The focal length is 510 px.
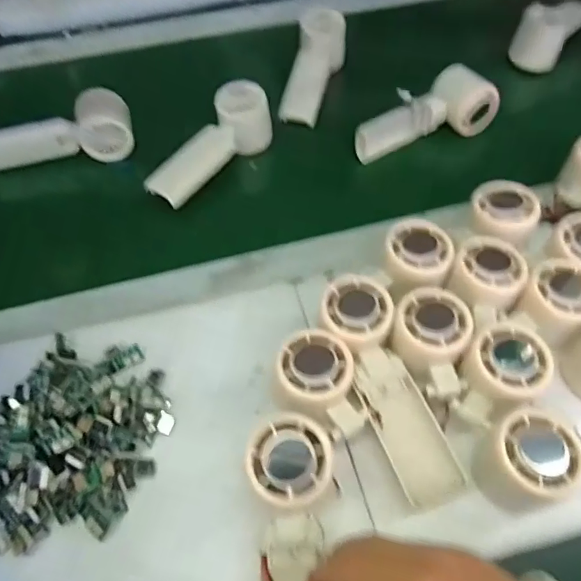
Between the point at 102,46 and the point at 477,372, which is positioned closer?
the point at 477,372

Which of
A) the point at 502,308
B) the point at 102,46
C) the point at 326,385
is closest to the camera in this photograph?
the point at 326,385

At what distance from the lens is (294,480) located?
0.31 meters

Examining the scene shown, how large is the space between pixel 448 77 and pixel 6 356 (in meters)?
0.52

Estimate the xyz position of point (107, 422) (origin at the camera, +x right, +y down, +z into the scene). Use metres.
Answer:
(-0.127, 0.091, 0.350)

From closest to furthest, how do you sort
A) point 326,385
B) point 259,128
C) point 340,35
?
point 326,385
point 259,128
point 340,35

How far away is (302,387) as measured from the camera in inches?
13.50

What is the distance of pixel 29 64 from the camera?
2.164ft

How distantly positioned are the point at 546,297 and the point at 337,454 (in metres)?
0.20

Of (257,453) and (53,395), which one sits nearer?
(257,453)

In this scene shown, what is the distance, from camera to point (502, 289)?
15.49 inches

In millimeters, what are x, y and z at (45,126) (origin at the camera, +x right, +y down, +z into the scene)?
(-255, -170, 529)

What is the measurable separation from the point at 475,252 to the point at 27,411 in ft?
1.16

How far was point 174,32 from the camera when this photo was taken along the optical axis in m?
0.74

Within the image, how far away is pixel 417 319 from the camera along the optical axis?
0.37 metres

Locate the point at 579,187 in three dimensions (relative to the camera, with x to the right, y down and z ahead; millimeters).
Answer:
(273, -97, 481)

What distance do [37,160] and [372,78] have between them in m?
0.57

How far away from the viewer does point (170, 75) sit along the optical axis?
2.658ft

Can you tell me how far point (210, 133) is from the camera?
1.738ft

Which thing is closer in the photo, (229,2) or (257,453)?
(257,453)

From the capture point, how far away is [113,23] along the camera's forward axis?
714mm

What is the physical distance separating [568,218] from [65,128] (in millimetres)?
498

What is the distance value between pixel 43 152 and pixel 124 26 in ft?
0.95
